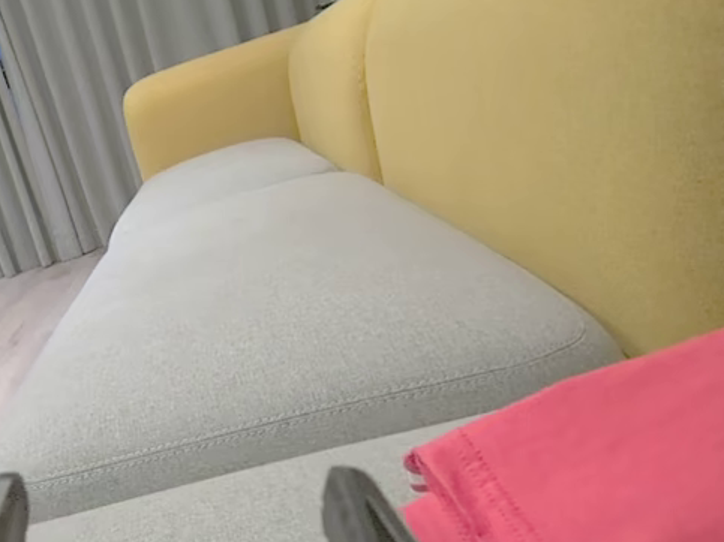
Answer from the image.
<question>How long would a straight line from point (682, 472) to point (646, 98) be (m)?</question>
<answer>0.428</answer>
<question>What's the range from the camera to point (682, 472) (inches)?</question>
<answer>8.5</answer>
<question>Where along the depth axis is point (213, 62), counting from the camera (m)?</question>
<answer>2.750</answer>
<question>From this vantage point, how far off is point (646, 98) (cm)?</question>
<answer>59.8</answer>
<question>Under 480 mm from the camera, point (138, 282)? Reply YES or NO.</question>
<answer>NO.</answer>
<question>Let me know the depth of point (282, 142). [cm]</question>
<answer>240.6</answer>
